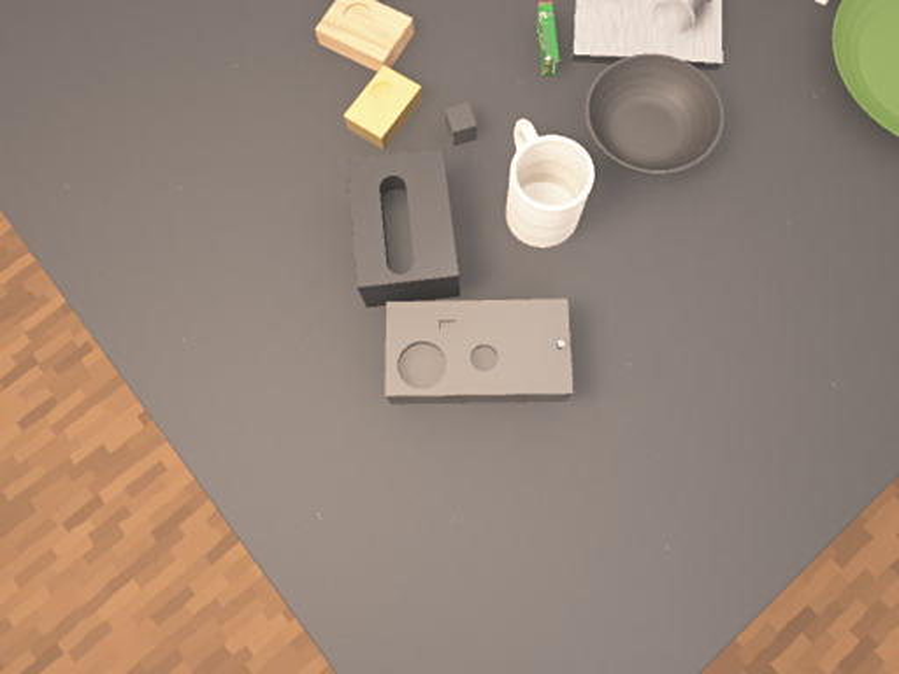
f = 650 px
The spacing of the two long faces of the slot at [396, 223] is 2.3 centimeters.
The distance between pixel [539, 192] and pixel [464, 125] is 9.4 centimeters.
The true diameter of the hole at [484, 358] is 2.3 centimeters.
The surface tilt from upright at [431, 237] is 90°.
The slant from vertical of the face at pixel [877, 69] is 90°.
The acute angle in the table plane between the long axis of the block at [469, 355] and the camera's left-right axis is 1°.
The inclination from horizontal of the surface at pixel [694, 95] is 51°.
